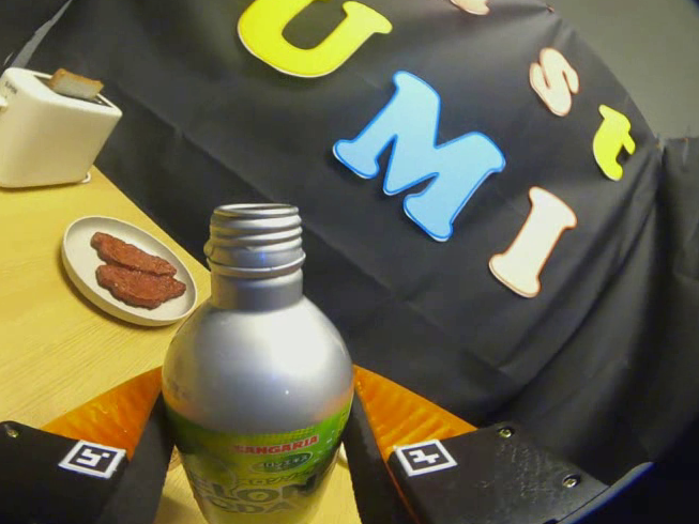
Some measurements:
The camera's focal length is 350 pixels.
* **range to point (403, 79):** 65.9 centimeters
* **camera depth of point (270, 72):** 62.1 centimeters
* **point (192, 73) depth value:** 59.7 centimeters
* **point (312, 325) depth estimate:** 10.4 centimeters
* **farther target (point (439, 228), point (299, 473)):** point (439, 228)
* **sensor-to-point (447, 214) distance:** 74.0 centimeters
